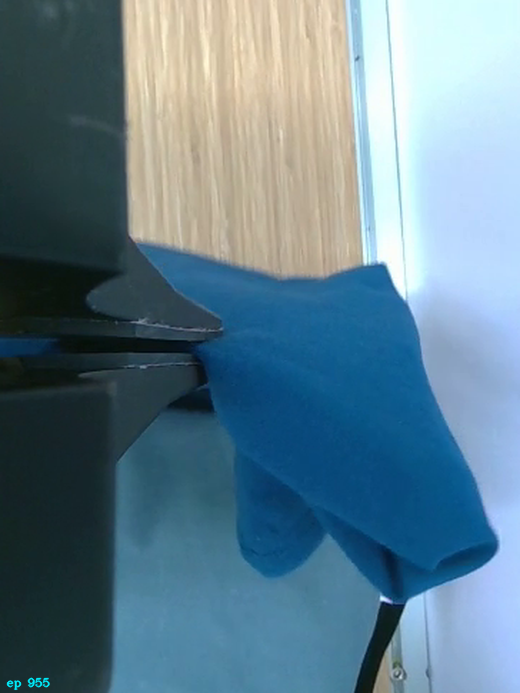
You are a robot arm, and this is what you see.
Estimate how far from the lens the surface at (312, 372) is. 0.144 metres
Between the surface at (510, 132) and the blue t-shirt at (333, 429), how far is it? 0.223 metres
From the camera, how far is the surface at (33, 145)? 0.032 metres
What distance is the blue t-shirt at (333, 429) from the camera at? 0.139 metres
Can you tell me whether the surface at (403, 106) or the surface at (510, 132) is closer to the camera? the surface at (510, 132)
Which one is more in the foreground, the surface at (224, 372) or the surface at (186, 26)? the surface at (224, 372)
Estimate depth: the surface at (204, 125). 0.407 metres
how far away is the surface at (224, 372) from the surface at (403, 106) 0.354 metres
